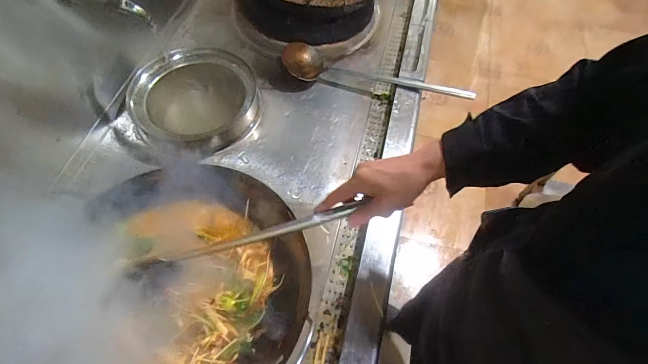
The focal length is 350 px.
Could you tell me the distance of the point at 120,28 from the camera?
3.082 ft

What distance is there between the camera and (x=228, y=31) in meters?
1.158

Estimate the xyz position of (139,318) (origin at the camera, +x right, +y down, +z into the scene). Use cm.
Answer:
(-29.8, 22.2, 56.5)

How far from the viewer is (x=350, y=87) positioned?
966 millimetres

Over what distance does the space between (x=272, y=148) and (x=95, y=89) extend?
45.4 centimetres

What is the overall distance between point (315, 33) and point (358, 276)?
719mm

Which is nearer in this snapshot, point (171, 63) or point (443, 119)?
point (171, 63)

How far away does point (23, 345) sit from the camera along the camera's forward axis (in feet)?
2.318

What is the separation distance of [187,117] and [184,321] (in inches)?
21.40

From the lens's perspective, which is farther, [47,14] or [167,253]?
[47,14]

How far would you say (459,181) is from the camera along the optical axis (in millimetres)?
461

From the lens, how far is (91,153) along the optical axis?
0.830 meters

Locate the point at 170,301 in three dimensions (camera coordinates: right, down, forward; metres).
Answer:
(-0.260, 0.203, 0.590)

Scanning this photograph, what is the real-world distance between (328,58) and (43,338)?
3.088 ft

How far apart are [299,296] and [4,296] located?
26.06 inches

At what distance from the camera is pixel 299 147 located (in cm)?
86.7

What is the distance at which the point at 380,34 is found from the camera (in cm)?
106.9

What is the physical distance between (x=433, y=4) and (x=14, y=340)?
134.5cm

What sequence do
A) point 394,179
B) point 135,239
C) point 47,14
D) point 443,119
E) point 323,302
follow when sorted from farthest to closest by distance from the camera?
point 443,119
point 47,14
point 323,302
point 135,239
point 394,179

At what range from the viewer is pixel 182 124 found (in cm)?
91.8

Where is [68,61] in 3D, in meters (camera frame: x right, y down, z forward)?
(-0.593, -0.280, 0.836)

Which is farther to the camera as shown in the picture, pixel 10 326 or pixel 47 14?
pixel 47 14

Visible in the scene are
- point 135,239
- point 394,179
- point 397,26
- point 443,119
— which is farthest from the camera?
point 443,119
